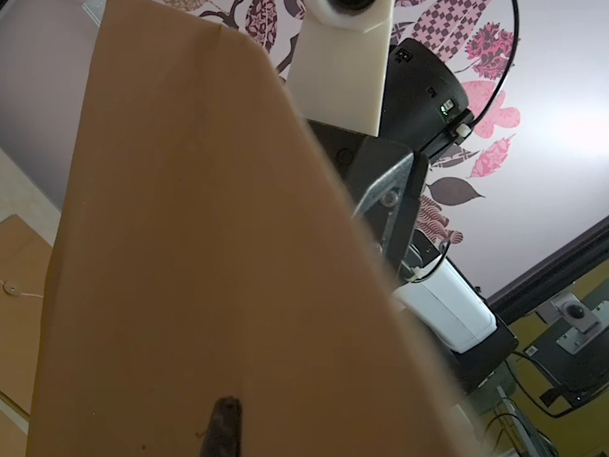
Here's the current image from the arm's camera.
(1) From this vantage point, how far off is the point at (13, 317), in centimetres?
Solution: 49.8 cm
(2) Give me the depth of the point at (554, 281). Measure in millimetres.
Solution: 836 mm
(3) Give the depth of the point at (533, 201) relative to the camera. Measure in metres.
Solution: 0.814 m
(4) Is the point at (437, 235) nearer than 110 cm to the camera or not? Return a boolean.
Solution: True
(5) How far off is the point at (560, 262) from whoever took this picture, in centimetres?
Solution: 83.4 cm
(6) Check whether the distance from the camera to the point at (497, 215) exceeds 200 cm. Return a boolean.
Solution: False
